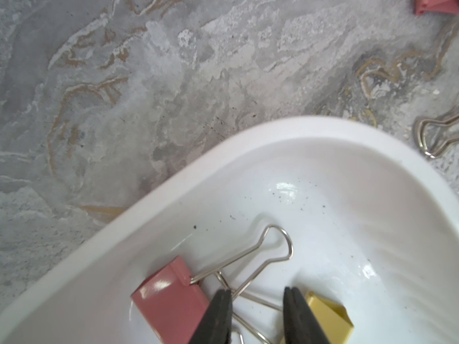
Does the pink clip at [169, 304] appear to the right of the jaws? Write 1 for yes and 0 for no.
0
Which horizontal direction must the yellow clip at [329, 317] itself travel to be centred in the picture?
Left.
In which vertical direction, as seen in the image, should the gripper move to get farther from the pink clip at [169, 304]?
Up.
